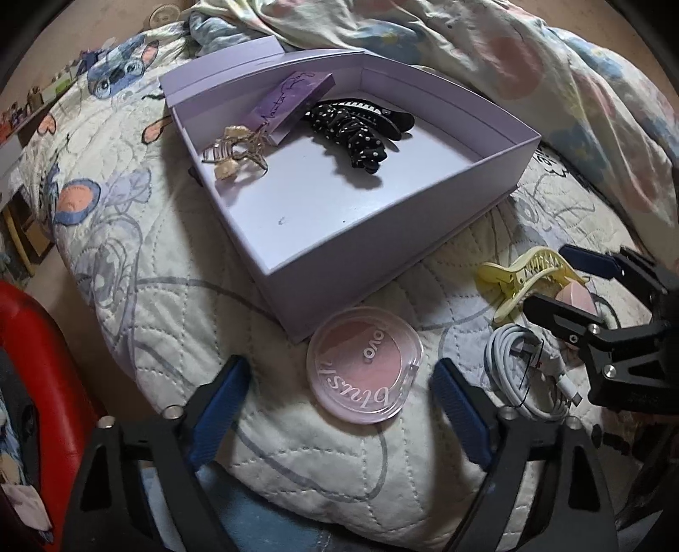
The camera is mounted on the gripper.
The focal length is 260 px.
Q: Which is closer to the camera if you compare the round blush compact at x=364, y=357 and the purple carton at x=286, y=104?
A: The round blush compact.
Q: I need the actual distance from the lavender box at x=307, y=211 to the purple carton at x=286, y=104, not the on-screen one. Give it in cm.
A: About 11.7 cm.
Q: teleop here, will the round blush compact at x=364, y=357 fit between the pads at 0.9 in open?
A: No.
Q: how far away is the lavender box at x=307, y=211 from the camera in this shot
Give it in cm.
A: About 15.7 cm.
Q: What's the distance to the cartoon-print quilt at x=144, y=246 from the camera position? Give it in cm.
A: About 13.1 cm.
